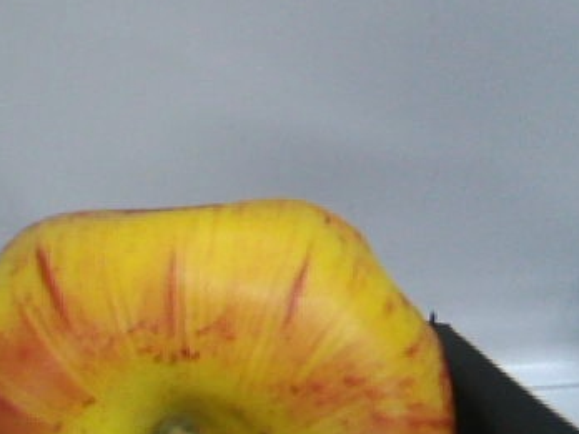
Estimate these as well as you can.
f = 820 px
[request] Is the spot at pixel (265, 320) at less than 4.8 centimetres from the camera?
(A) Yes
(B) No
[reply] B
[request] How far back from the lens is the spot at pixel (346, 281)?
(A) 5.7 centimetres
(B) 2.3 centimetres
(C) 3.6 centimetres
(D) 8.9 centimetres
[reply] D
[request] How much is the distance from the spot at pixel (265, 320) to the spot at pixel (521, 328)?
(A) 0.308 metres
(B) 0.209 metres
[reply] B
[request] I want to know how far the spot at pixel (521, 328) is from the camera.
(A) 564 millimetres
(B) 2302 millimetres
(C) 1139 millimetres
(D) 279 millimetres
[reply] D
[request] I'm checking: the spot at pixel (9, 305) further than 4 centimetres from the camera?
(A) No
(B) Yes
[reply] B
